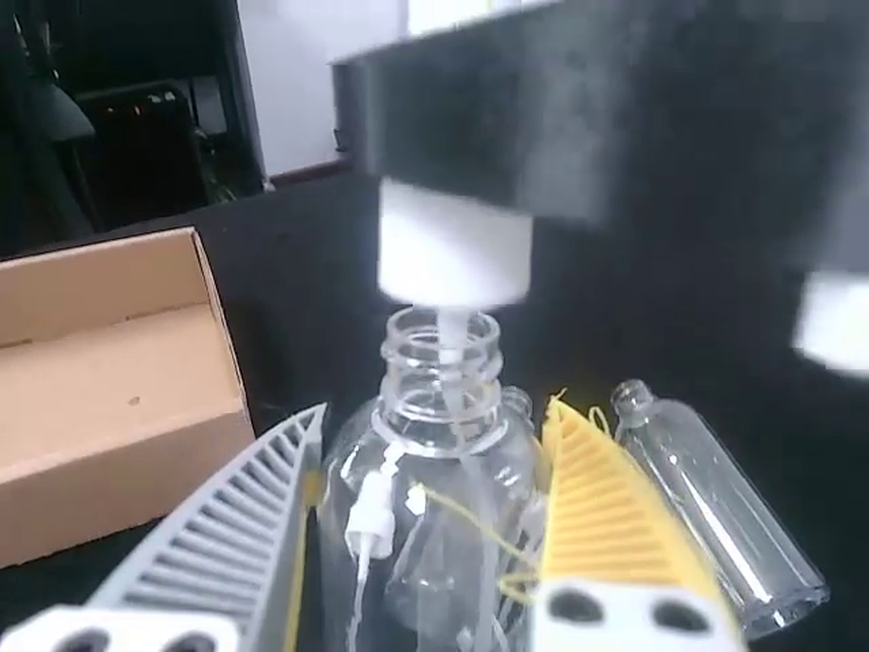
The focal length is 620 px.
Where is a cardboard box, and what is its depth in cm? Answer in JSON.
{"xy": [122, 394], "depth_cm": 35.3}
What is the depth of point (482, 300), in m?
0.102
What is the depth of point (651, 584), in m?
0.078
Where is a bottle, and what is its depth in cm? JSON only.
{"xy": [439, 448], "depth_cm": 10.4}
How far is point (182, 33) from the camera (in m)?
1.565
